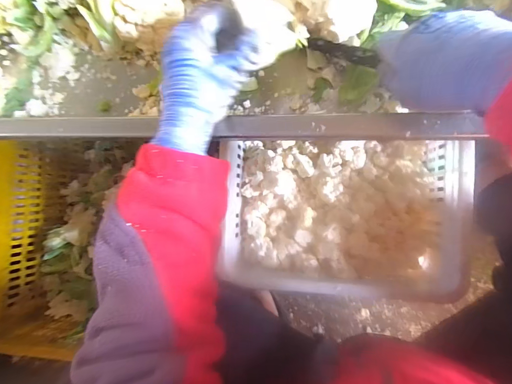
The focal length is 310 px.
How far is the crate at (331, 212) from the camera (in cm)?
50.2
